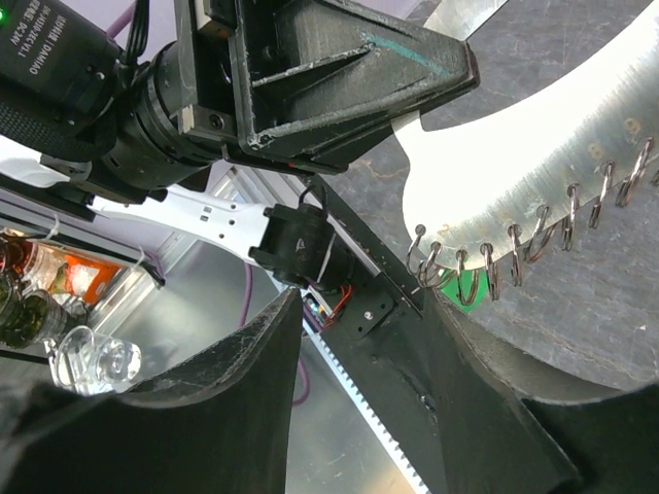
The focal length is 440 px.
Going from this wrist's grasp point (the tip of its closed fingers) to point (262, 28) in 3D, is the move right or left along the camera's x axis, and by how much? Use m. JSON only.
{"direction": "left", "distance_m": 0.037}

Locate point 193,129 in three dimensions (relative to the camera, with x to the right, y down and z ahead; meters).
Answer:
(-0.049, -0.043, 0.165)

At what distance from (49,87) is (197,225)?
0.29m

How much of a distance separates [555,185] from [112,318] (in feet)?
2.79

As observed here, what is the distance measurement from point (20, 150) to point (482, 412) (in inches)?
17.31

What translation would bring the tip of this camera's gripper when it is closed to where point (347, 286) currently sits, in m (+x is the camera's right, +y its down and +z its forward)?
(0.013, 0.033, 0.420)

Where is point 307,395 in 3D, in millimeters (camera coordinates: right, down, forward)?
(-27, 187, 561)

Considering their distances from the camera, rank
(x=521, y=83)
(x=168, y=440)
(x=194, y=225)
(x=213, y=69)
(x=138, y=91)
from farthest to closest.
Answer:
1. (x=521, y=83)
2. (x=194, y=225)
3. (x=138, y=91)
4. (x=213, y=69)
5. (x=168, y=440)

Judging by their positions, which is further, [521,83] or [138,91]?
[521,83]

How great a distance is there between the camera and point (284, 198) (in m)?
0.70

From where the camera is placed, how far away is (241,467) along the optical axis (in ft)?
0.26

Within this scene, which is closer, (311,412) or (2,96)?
(2,96)

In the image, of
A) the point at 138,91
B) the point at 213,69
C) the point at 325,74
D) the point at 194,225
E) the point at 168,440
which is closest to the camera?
the point at 168,440

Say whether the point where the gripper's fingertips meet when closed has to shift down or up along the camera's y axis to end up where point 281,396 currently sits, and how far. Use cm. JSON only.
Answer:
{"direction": "down", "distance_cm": 2.0}

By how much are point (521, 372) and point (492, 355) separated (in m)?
0.01

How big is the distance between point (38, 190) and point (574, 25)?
0.64 metres

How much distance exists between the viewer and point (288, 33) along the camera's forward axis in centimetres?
17.8

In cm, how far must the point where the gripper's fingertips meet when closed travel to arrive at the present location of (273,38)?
11.2

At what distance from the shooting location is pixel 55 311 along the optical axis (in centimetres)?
82.4

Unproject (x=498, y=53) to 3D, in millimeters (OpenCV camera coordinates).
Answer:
(229, -262, 578)

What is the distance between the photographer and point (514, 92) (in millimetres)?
546

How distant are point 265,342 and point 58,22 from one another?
0.18m

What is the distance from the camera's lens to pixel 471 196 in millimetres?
137

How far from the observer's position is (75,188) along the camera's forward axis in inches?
18.63

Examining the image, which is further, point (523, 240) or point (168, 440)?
point (523, 240)

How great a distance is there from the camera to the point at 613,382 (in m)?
0.39

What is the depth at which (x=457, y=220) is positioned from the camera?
142 millimetres
